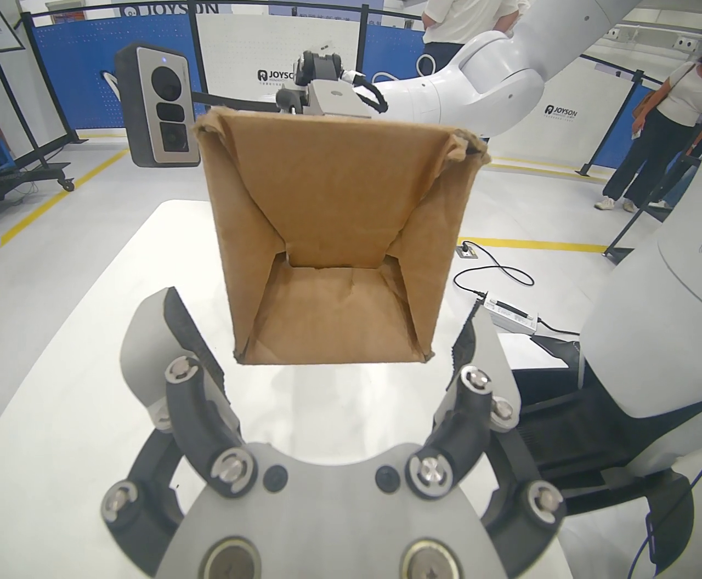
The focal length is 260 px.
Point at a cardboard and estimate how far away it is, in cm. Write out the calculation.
Pixel: (337, 220)
Opposite edges: (324, 363), (344, 118)
Size in the image = √((344 − 324)² + (363 − 118)²) = 246 px
True size ≈ 8.3 cm
Distance from the camera = focal length × true size / size in the image = 260 × 8.3 / 246 = 8.8 cm
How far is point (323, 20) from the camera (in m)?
2.02
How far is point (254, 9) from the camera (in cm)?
198.0
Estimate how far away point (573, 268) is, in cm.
165.2
